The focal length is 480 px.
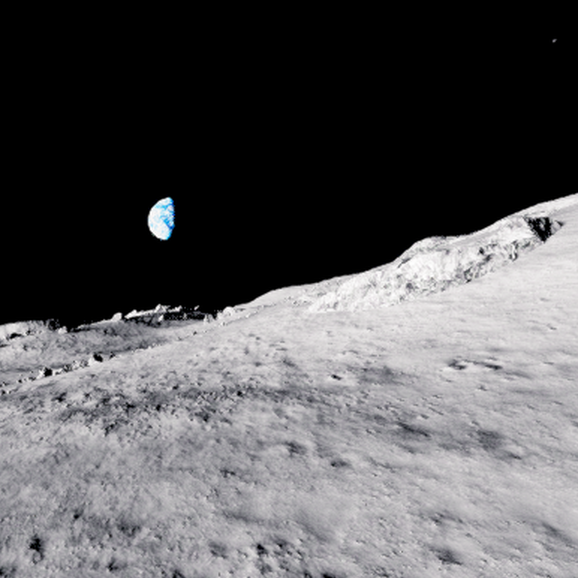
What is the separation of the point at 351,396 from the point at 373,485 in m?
6.33

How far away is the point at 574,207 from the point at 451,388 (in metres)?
26.7

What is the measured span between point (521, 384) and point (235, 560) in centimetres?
1111

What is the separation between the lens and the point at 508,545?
8.43 meters

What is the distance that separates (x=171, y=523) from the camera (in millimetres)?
9833

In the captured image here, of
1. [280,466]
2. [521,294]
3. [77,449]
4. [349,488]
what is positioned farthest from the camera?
[521,294]

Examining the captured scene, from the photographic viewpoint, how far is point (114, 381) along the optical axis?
29.8 meters

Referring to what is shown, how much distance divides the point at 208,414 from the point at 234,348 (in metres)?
14.7

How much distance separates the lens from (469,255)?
29.7 m

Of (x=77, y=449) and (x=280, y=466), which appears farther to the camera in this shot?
(x=77, y=449)

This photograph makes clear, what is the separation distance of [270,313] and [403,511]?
109 feet

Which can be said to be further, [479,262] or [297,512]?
[479,262]

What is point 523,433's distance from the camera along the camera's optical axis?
1256 cm

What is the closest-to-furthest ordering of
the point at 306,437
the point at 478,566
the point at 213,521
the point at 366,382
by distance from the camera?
the point at 478,566, the point at 213,521, the point at 306,437, the point at 366,382

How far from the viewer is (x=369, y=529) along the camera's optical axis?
30.1 ft

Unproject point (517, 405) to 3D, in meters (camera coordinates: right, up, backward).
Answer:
(6.42, -3.40, -14.31)

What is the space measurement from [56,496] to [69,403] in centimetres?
1364

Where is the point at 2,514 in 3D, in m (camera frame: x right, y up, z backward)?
(-7.16, -5.65, -10.70)

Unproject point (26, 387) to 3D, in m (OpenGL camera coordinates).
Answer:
(-23.31, -8.74, -39.32)

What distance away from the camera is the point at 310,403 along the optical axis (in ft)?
55.5

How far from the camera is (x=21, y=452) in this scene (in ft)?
50.5

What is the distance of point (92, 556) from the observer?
8.76 metres

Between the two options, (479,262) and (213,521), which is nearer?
(213,521)
